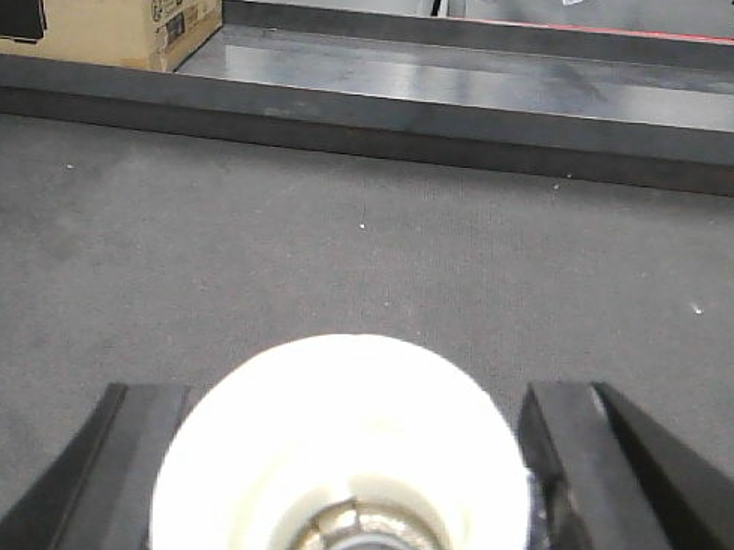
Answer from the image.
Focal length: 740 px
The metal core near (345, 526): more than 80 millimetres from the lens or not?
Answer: Yes
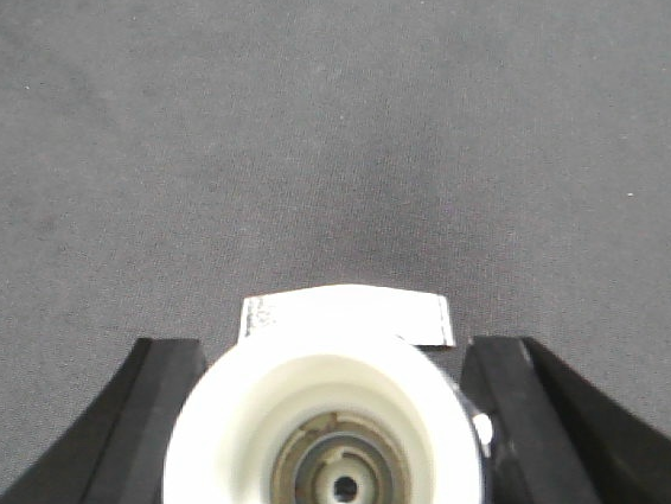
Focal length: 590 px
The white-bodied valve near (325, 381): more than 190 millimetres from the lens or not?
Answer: No
